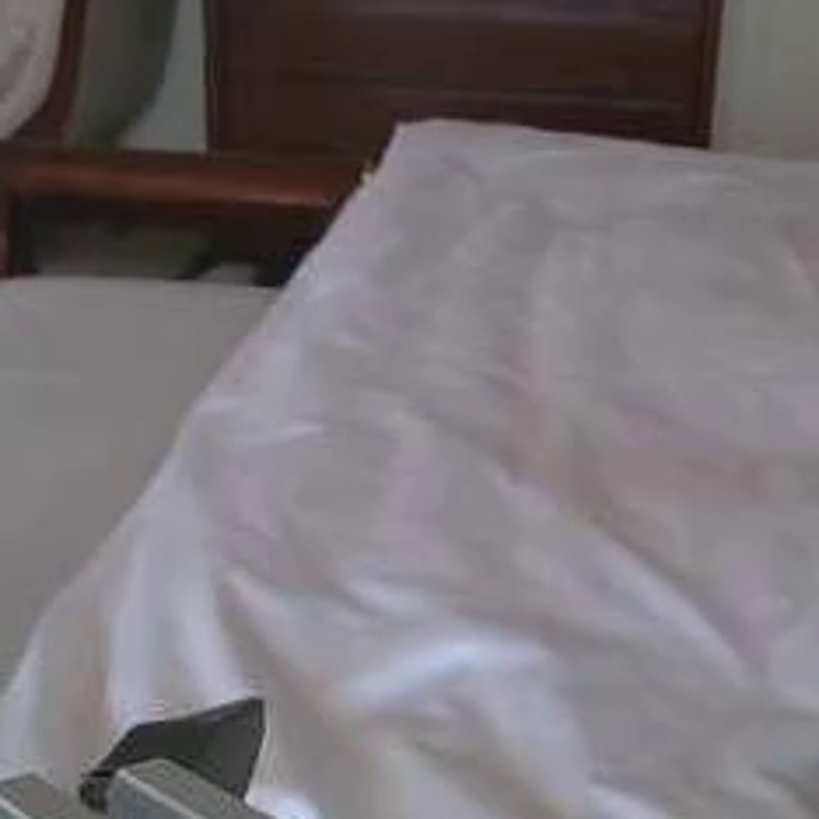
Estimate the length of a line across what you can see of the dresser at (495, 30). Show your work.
True span ≈ 113.2 cm
Endpoints: (208, 14), (719, 43)
Apparent span = √((719 - 208)² + (43 - 14)²) = 512 px
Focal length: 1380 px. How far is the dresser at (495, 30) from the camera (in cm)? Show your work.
Depth = focal length × true span / apparent span = 1380 × 113.2 / 512 = 305.1 cm
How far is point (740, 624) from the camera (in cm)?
59.8
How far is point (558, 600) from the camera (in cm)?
60.5
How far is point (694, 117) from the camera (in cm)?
310.6
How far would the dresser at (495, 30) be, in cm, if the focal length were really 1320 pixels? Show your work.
Depth = focal length × true span / apparent span = 1320 × 113.2 / 512 = 291.8 cm
